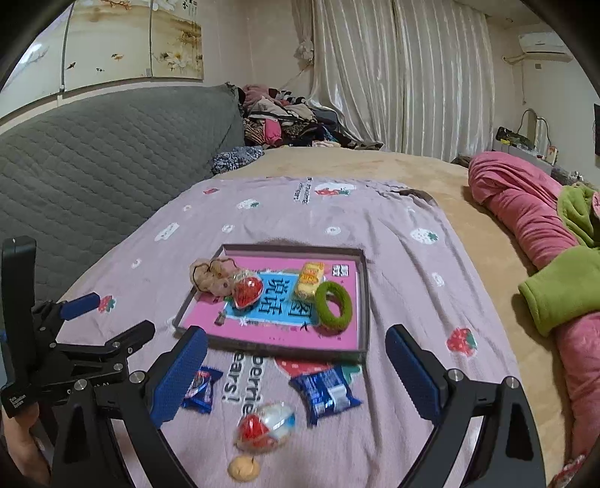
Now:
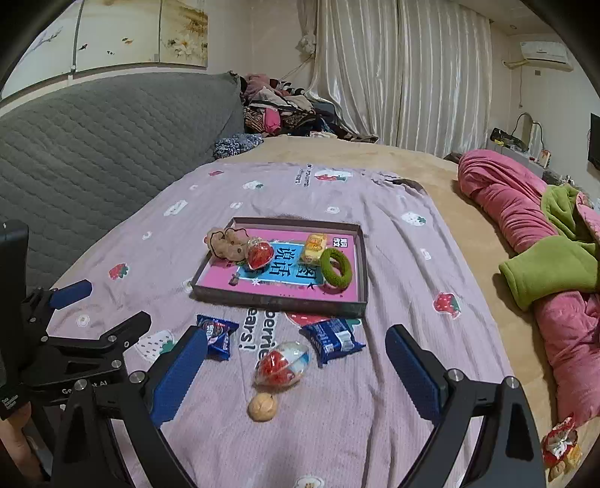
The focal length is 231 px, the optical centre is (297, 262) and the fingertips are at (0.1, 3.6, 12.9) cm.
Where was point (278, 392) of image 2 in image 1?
[261, 454]
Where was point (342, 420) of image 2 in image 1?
[331, 485]
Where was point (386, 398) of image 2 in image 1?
[382, 464]
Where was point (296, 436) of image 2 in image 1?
out of view
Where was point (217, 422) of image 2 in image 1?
[198, 477]
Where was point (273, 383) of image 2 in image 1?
[253, 448]
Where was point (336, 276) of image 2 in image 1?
[333, 317]
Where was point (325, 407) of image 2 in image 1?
[313, 472]
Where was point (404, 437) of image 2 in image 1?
out of view
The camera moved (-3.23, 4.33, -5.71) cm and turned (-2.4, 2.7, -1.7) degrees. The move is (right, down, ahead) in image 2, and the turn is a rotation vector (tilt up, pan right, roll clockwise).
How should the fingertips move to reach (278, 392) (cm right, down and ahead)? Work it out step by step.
Same point in image 1: (261, 454)
Lens distortion: too large to triangulate
Estimated depth ≈ 25.6 cm
Right of the camera ≈ -2.5 cm
Down from the camera ≈ 16.3 cm
Offset = (right, down, depth) - fingertips = (-2.5, 16.3, 25.6) - (0.1, 3.6, 12.9) = (-2.6, 12.7, 12.7) cm
Between the fingers? no
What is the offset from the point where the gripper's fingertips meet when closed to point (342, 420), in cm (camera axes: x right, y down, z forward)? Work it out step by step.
Same point in image 1: (331, 485)
Lens distortion: too large to triangulate
Estimated depth ≈ 22.3 cm
Right of the camera ≈ 5.2 cm
Down from the camera ≈ 18.8 cm
Offset = (right, down, depth) - fingertips = (5.2, 18.8, 22.3) - (0.1, 3.6, 12.9) = (5.1, 15.2, 9.4) cm
Between the fingers? no
